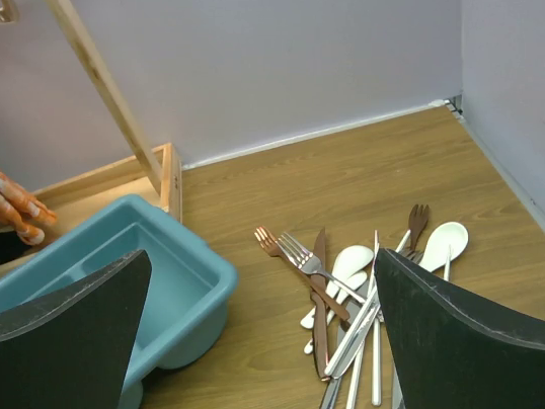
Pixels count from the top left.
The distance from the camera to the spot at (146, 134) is 79.2 cm.
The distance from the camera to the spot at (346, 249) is 51.2 cm.
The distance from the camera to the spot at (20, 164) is 82.4 cm.
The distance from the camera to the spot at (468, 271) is 45.6 cm.
